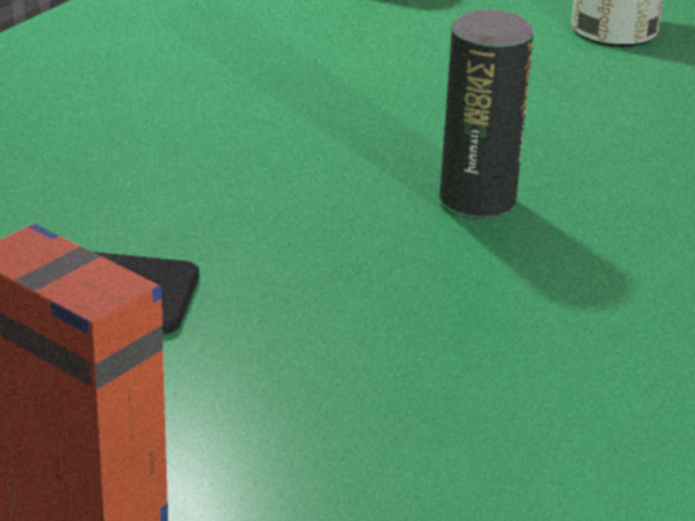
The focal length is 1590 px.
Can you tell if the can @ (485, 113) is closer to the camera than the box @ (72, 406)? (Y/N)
N.

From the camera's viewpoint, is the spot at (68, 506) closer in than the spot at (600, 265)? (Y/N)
Y.

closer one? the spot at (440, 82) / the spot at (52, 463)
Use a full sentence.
Of the two, the spot at (440, 82) and the spot at (52, 463), the one nearest the camera is the spot at (52, 463).

